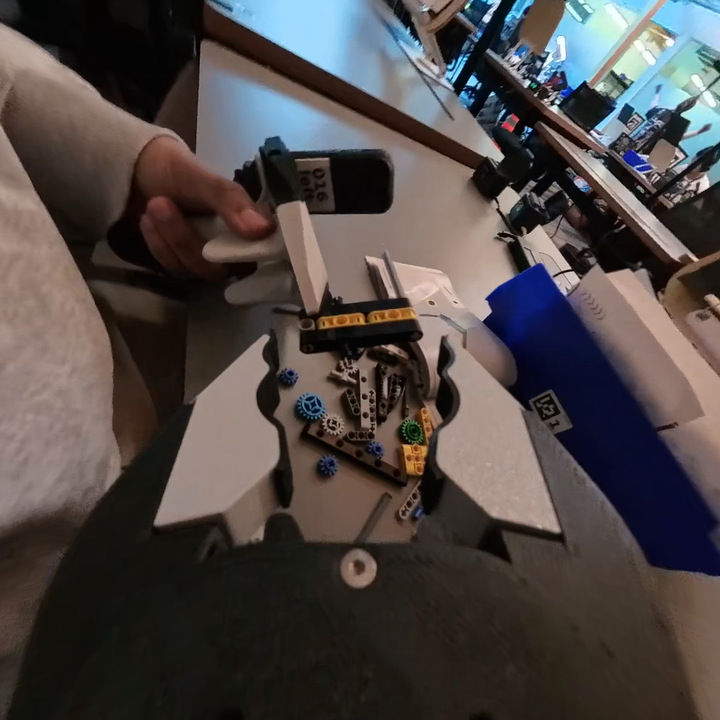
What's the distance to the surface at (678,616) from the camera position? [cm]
28.6 cm

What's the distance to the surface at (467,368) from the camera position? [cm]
10.6 cm

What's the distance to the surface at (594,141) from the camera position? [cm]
210.0 cm

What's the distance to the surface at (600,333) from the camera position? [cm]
27.0 cm

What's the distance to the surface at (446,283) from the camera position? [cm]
40.5 cm

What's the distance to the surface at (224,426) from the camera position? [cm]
8.1 cm

